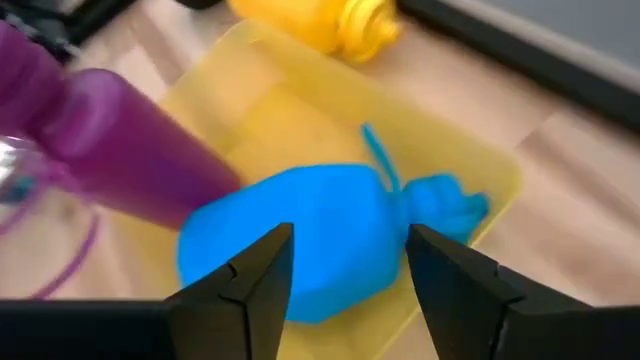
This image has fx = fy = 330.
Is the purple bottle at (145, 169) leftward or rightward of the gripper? Left, as far as I can tell.
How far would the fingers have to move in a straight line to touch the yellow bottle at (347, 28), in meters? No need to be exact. The yellow bottle at (347, 28) is 0.21 meters away.
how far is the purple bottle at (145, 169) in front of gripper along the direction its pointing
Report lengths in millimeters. The purple bottle at (145, 169) is 86 millimeters ahead.
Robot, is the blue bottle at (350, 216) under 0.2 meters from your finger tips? yes
